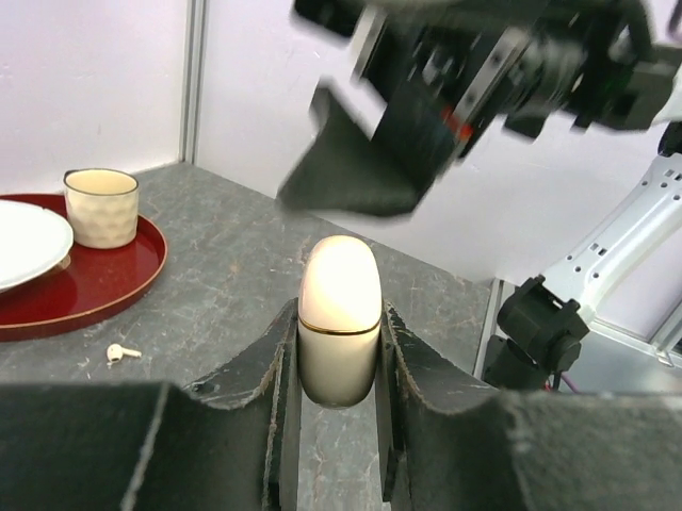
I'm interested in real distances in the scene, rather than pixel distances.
distance between the point at (315, 463) and the point at (175, 155):
77.8 centimeters.
depth order the point at (469, 315) vs the point at (175, 155) - farther:
The point at (175, 155).
depth at the point at (448, 241):
79.5 centimeters.
the point at (315, 463) vs the point at (18, 270) closest:
The point at (315, 463).
the point at (461, 50) distance to camera:
19.8 centimeters.
